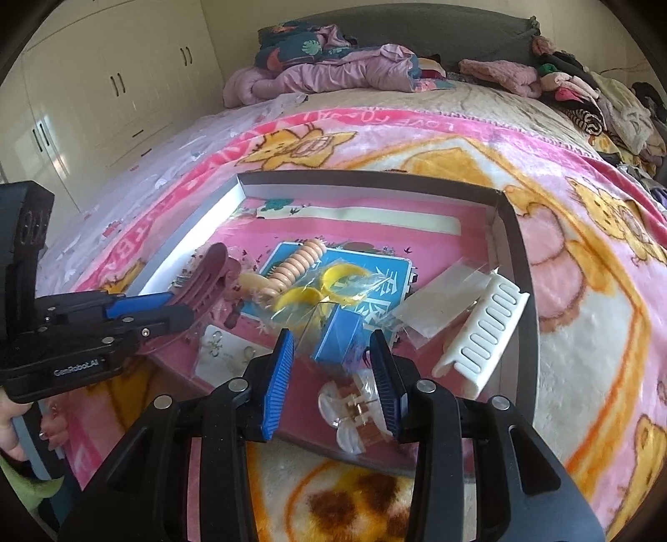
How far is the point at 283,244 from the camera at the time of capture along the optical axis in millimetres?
236

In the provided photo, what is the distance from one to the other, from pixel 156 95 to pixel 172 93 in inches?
7.06

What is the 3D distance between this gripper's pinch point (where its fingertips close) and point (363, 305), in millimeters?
53

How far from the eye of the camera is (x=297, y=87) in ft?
3.305

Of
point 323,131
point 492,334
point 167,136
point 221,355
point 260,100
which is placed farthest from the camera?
point 167,136

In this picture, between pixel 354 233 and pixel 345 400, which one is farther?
pixel 354 233

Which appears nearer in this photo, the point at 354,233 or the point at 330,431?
the point at 330,431

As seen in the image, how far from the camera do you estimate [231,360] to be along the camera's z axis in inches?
5.70

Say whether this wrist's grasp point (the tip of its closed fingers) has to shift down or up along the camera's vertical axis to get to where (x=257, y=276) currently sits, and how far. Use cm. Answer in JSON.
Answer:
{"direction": "up", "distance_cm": 3.5}

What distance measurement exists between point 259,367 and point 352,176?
21.0 cm

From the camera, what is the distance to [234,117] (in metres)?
0.861

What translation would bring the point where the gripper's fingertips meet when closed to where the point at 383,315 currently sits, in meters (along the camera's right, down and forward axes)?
(0.034, -0.009, 0.039)

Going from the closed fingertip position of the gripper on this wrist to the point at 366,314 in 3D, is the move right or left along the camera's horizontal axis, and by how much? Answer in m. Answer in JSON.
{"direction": "right", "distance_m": 0.023}

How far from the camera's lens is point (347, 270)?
0.613 ft

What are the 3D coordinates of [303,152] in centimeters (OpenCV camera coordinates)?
(-4.6, -20.4, 39.4)

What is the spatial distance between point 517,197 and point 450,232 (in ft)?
0.431

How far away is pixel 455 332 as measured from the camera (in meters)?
0.127

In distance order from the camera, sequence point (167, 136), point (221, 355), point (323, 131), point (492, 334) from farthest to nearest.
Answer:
point (167, 136) → point (323, 131) → point (221, 355) → point (492, 334)

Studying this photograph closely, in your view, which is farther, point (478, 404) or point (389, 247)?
point (389, 247)

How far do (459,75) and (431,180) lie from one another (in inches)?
61.03

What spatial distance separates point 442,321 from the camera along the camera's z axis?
0.137 metres

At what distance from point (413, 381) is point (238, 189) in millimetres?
296

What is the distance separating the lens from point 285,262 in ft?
0.647

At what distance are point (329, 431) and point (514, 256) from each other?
0.171 metres

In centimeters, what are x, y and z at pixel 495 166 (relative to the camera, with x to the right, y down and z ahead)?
(23.9, -15.6, 29.3)

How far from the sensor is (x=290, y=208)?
0.902ft

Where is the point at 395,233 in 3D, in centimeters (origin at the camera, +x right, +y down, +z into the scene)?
(5.8, -3.6, 22.2)
